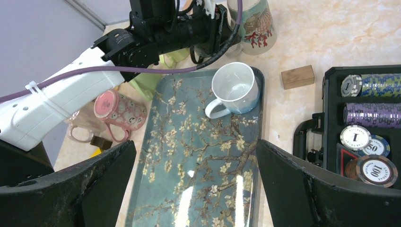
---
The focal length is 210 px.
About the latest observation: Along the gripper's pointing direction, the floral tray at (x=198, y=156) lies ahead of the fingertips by 156 millimeters.
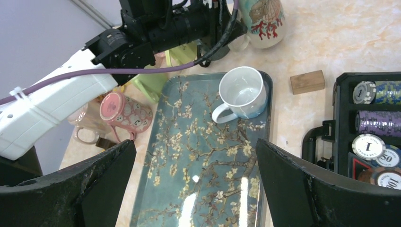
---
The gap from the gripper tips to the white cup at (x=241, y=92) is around 352 millimeters.
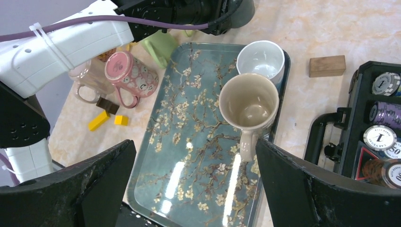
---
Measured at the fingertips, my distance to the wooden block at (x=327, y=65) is 372 millimeters.
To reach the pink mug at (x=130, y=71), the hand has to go left.
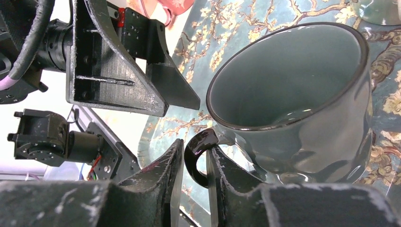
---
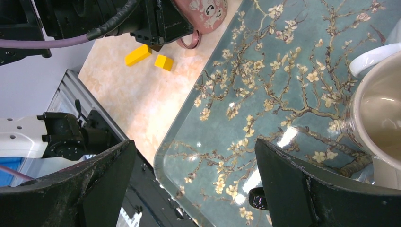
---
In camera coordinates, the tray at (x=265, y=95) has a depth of 326 millimeters.
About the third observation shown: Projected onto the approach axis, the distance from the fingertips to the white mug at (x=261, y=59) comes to 285 millimeters.
